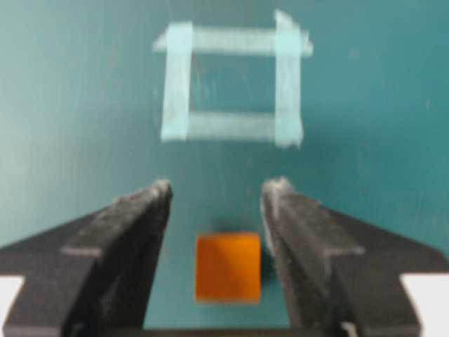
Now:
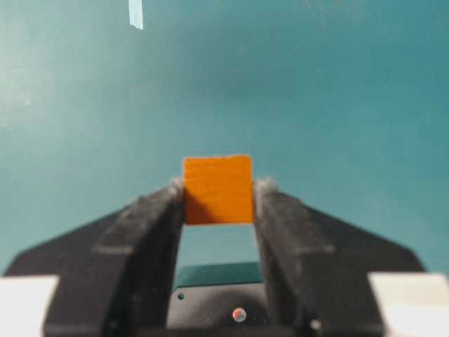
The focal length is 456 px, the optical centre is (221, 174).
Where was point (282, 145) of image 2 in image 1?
out of view
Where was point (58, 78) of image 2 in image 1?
out of view
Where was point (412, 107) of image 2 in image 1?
out of view
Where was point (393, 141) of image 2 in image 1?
out of view
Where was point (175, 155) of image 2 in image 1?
out of view
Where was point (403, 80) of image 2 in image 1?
out of view
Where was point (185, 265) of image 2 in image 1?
out of view
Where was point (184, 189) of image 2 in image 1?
moved
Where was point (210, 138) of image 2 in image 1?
out of view
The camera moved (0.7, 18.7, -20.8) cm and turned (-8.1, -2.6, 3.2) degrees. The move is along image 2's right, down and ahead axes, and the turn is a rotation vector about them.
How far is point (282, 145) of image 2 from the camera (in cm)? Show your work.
Same point in image 1: out of view, so can't triangulate
Depth ≈ 38.4 cm
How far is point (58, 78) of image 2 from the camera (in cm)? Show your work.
Same point in image 1: out of view, so can't triangulate
Depth ≈ 39.5 cm
